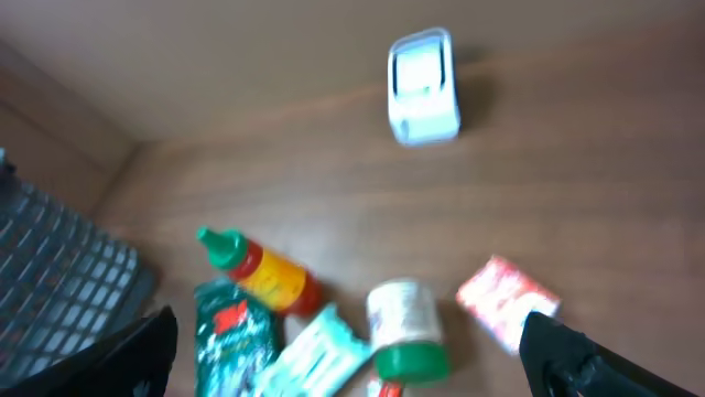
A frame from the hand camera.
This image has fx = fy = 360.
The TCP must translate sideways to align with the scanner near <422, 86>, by 9.4 centimeters right.
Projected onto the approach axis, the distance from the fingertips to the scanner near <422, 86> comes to 42.0 centimeters.
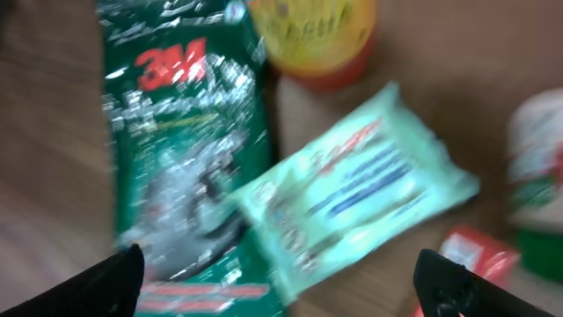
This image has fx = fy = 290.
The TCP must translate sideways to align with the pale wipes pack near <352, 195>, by 4.1 centimeters right.
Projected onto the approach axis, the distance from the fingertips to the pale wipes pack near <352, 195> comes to 6.4 centimeters.
